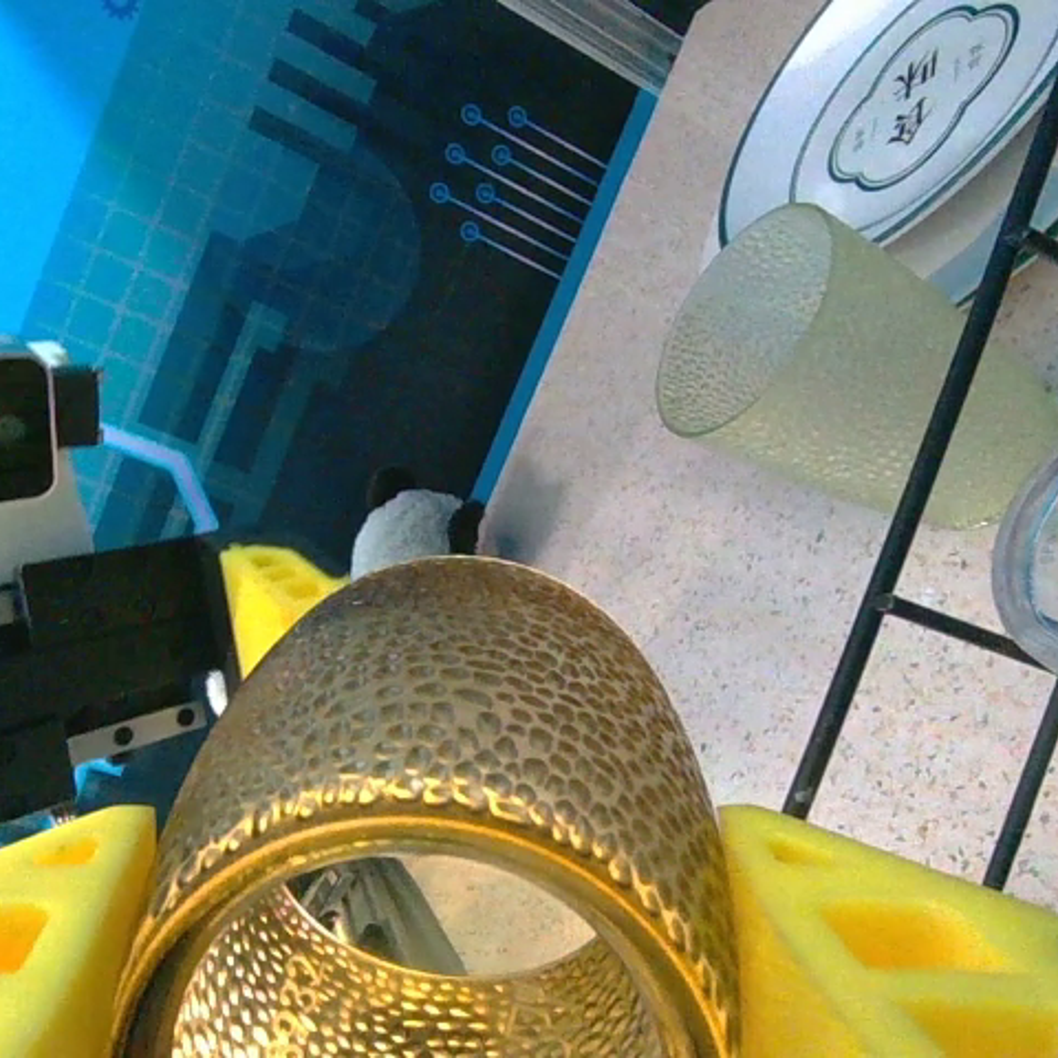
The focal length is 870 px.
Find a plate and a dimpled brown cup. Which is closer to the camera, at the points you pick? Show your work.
Plate: pixel (898, 98), depth ≈ 38.4 cm
Dimpled brown cup: pixel (452, 706), depth ≈ 7.7 cm
Depths: 7.7 < 38.4
Closer to the camera: dimpled brown cup
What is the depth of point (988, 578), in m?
0.287
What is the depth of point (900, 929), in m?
0.070
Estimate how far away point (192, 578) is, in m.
0.259
